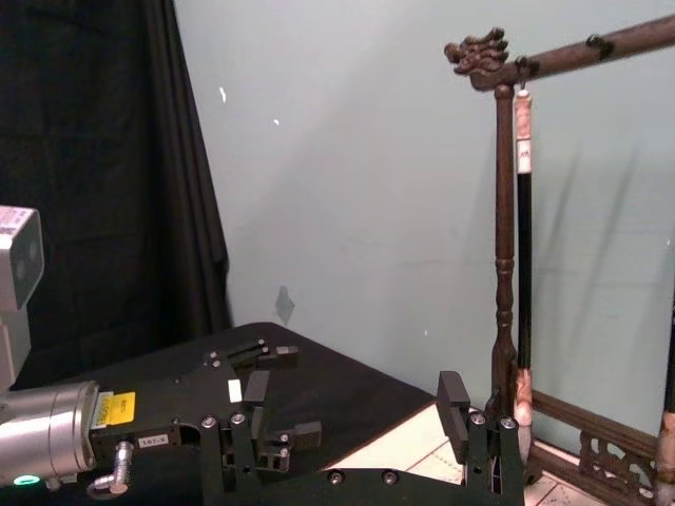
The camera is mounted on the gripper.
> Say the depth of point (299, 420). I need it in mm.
482 mm
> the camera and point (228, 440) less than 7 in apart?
yep
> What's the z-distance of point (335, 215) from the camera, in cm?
60 cm
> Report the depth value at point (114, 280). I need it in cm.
83 cm
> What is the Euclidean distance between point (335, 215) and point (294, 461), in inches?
13 in
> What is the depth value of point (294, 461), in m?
0.41 m
